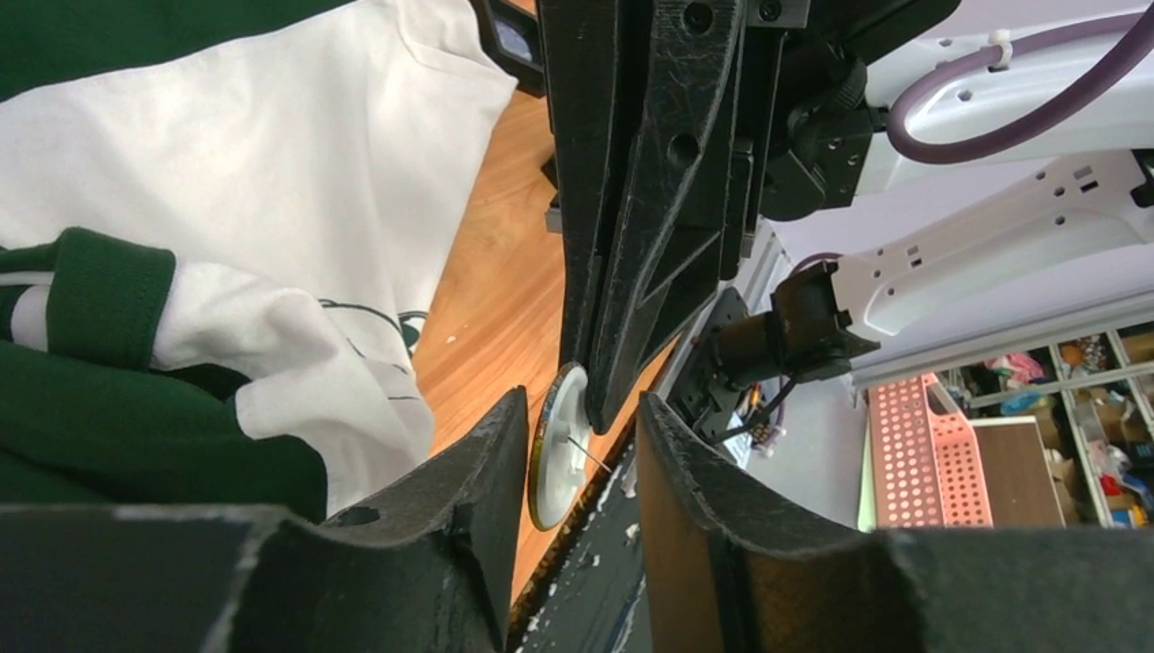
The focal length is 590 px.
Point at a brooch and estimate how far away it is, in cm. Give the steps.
Pixel: (557, 452)
Endpoints: (566, 365), (566, 513)
Size in pixels = 513 − 365 = 148 px
True size ≈ 3.7 cm
Distance from the camera = focal length × true size ÷ size in pixels = 590 × 3.7 ÷ 148 = 14.8 cm
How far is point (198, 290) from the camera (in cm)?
17.2
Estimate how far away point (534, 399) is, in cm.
39.3
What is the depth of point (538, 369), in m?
0.405
